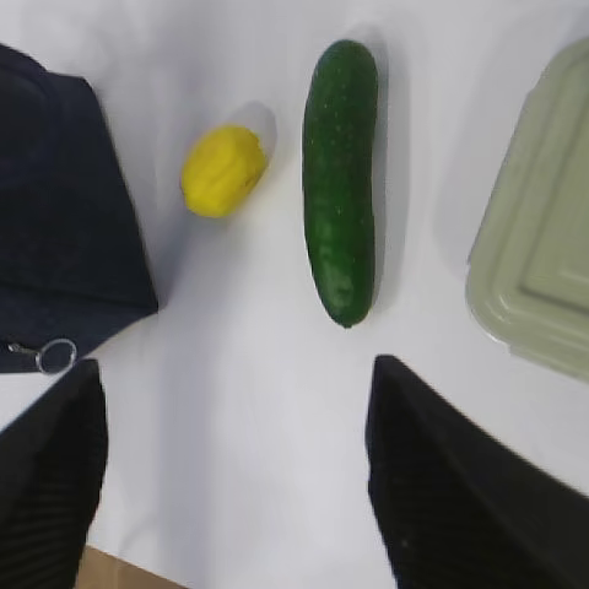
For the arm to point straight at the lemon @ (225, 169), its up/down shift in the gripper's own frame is 28mm down.
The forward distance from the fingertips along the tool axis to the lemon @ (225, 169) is 284mm.
